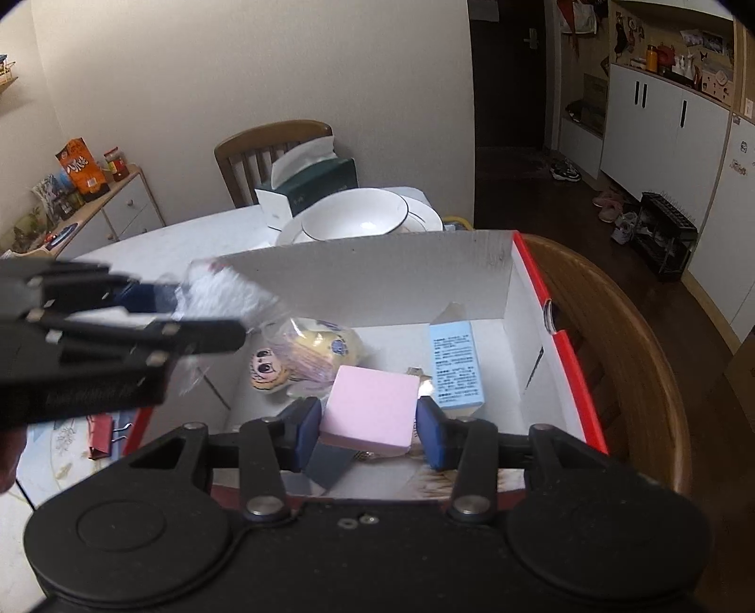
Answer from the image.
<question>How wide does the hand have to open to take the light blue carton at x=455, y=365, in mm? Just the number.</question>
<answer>31</answer>
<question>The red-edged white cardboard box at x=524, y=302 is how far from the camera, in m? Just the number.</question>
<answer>0.27</answer>
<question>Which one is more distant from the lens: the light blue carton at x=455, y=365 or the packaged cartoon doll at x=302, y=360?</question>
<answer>packaged cartoon doll</answer>
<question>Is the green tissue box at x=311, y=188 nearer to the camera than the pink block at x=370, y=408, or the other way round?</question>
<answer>pink block</answer>
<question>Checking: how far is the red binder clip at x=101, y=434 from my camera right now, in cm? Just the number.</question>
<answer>29</answer>
